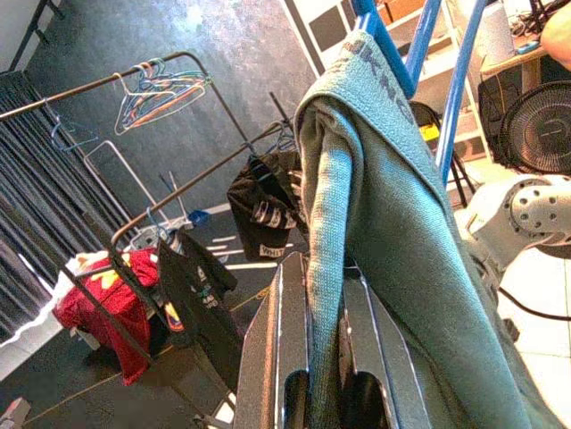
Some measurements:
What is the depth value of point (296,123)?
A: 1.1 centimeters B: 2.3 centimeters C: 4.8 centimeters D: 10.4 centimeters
D
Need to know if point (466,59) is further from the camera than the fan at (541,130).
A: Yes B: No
B
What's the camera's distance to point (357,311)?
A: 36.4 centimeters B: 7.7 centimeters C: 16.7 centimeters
B
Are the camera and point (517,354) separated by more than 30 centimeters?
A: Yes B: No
B
